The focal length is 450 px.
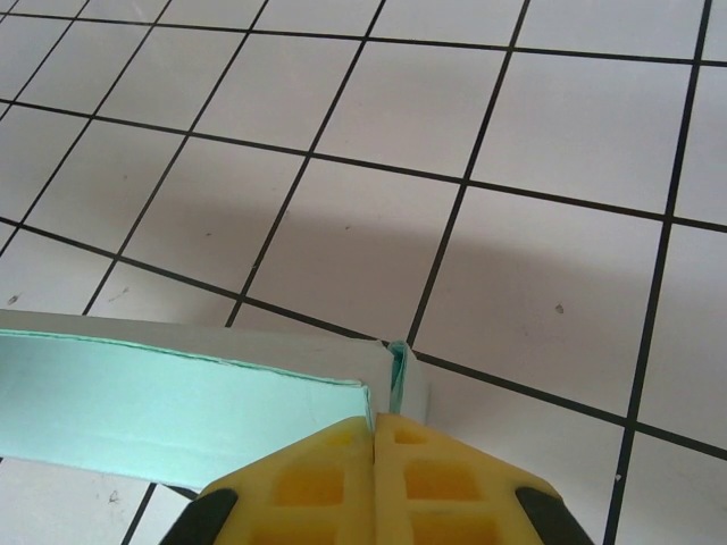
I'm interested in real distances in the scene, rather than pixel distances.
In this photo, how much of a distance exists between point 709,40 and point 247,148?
0.277m

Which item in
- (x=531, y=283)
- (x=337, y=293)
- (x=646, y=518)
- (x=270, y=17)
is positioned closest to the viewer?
(x=646, y=518)

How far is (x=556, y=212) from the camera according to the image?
0.229 meters

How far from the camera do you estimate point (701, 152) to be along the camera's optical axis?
223mm

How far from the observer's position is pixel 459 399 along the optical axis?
0.205m

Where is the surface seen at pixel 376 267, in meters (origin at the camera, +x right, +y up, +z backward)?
(0.007, 0.005, -0.242)

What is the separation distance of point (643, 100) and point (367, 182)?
157 mm

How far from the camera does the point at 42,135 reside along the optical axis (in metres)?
0.359

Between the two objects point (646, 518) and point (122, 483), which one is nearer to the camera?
point (646, 518)

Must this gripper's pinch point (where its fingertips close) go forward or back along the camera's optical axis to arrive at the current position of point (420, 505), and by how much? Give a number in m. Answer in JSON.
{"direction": "back", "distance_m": 0.033}

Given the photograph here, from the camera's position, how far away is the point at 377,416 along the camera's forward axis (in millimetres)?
90

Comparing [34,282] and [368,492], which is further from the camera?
[34,282]

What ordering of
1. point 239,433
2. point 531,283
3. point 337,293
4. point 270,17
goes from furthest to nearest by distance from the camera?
1. point 270,17
2. point 337,293
3. point 531,283
4. point 239,433

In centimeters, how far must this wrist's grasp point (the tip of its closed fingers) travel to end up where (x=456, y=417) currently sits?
12.0

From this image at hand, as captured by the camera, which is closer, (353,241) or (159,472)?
(159,472)

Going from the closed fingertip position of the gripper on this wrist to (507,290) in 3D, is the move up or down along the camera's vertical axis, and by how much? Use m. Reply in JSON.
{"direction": "up", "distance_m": 0.028}

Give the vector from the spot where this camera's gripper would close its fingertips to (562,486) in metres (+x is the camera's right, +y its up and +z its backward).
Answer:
(0.080, -0.051, -0.089)

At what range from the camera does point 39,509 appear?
0.764 feet

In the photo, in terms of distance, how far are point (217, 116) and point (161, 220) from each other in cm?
8.6

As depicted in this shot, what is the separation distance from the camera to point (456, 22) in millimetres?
297

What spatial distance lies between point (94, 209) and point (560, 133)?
1.003 ft

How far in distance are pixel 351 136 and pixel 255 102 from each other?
0.084 m

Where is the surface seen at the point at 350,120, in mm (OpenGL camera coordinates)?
(-8, 100, -286)

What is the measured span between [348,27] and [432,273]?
0.666 feet

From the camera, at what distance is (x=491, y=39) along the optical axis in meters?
0.284

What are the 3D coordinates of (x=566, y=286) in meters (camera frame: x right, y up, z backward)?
(0.097, -0.005, -0.213)

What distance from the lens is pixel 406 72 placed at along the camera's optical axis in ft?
0.955
